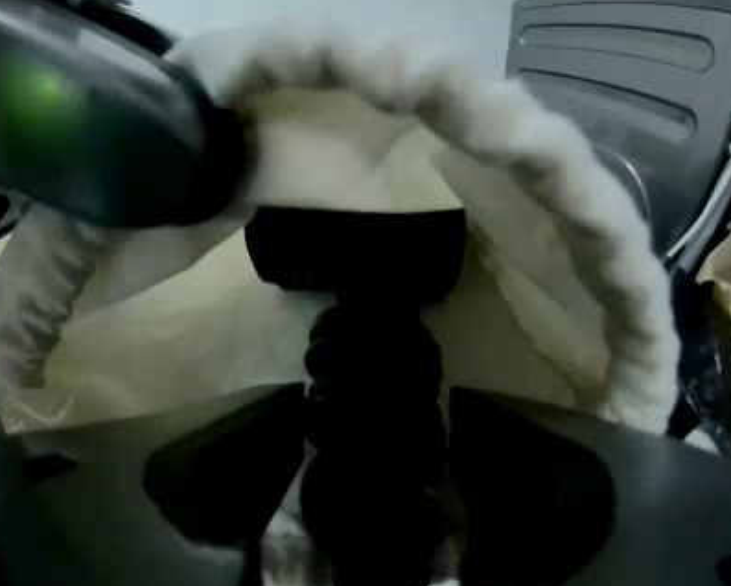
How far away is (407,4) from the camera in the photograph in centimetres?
38.2

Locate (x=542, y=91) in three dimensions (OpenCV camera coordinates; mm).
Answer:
(348, -386, 397)

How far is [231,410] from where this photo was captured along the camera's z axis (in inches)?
2.85

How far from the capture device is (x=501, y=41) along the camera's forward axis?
1.440 ft

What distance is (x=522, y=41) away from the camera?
39.0 centimetres

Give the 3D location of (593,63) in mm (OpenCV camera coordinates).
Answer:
(363, -350, 268)

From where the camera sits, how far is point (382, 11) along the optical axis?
1.294 ft

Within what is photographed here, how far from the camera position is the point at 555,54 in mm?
330

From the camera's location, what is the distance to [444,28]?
42.5 centimetres

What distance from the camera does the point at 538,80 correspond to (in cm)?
39.4

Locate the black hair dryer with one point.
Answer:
[352,253]
